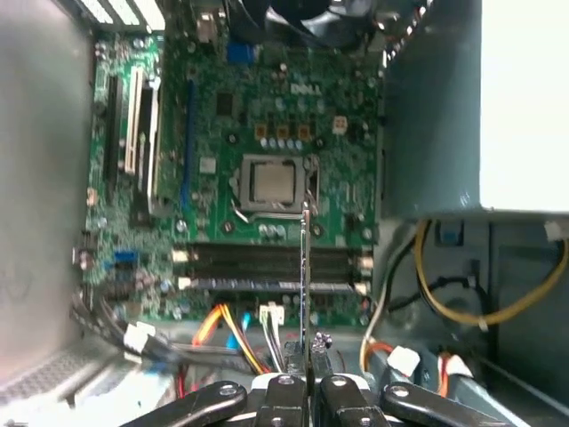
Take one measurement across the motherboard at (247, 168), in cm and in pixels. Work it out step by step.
Real span ~ 24.5 cm
Opposite edges: (89, 157), (377, 178)
Span in the image = sqrt((377 - 89)**2 + (178 - 157)**2) = 289 px
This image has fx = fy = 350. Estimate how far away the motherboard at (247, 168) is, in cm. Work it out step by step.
Depth = focal length * real span / span in the image = 350 * 24.5 / 289 = 29.7 cm
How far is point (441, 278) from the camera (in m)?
0.31
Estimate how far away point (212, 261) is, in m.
0.29
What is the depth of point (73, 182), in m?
0.28
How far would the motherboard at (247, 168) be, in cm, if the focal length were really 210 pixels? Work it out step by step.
Depth = focal length * real span / span in the image = 210 * 24.5 / 289 = 17.8 cm
